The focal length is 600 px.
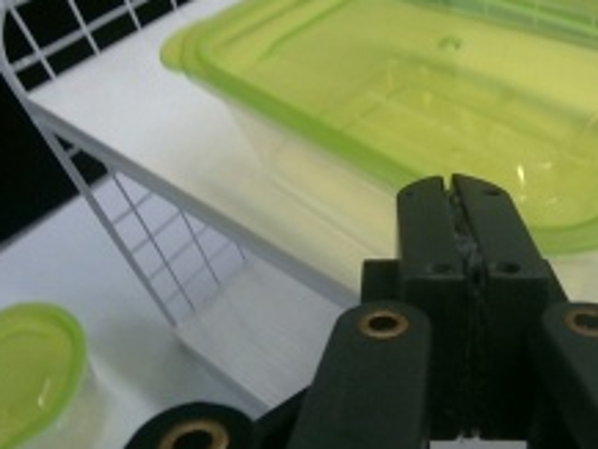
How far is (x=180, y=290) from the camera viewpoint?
1.396ft

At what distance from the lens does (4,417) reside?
35.9 centimetres

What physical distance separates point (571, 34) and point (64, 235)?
462mm

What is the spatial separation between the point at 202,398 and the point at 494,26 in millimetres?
295

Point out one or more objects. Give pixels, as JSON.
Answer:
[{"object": "rectangular container", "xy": [475, 81]}]

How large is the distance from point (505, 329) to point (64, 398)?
32.6 centimetres

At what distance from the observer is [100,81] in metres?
0.29

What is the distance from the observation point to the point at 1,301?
1.667ft

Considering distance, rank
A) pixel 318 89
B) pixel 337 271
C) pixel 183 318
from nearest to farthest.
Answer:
pixel 337 271 < pixel 318 89 < pixel 183 318

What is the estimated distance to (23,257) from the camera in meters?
0.54

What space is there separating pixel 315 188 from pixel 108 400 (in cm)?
27.6

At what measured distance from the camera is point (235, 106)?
172 mm

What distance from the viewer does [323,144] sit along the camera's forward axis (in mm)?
144

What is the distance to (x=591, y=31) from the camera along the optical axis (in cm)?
18.5

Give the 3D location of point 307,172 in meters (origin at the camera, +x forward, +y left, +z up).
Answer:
(0.211, -0.004, 0.018)

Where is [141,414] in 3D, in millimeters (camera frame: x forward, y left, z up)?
(403, 96, -119)

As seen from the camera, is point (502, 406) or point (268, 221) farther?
point (268, 221)

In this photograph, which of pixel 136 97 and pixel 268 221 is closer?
pixel 268 221
